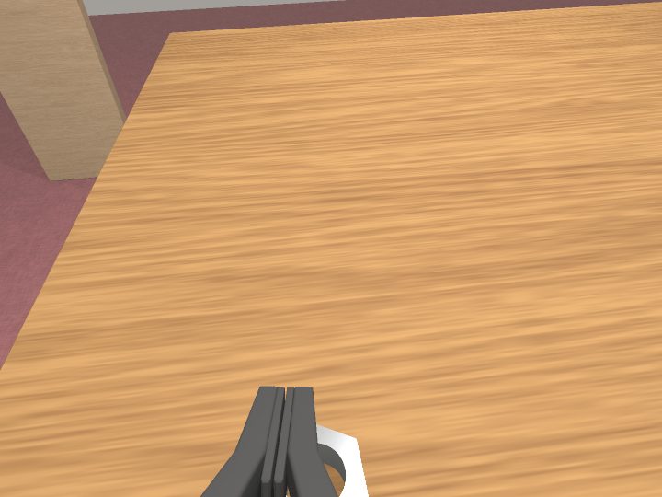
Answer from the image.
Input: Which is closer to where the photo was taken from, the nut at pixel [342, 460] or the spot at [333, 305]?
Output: The nut at pixel [342, 460] is closest.
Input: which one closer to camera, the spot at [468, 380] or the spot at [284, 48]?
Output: Going with the spot at [468, 380].
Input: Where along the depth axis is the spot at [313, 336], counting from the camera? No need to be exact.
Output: It's roughly 241 mm from the lens.
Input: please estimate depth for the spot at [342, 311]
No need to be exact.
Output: About 253 mm.
